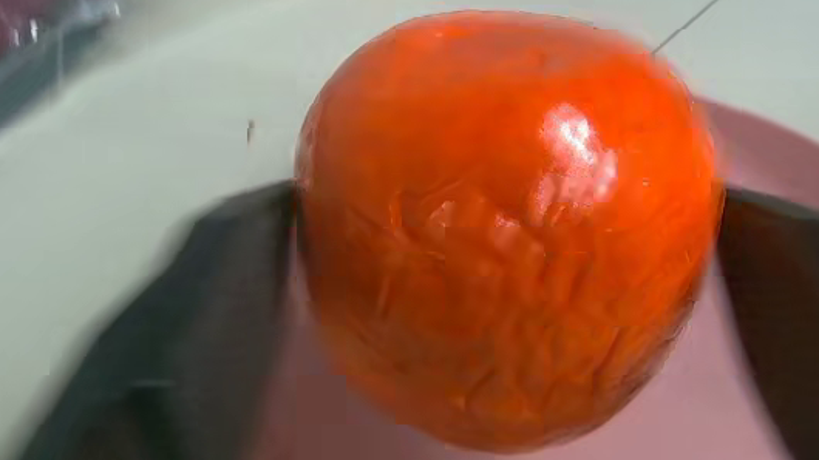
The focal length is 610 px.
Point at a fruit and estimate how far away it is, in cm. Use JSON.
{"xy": [507, 226], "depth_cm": 7.4}
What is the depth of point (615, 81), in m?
0.083
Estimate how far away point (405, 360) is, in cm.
8.0
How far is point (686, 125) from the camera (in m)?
0.086
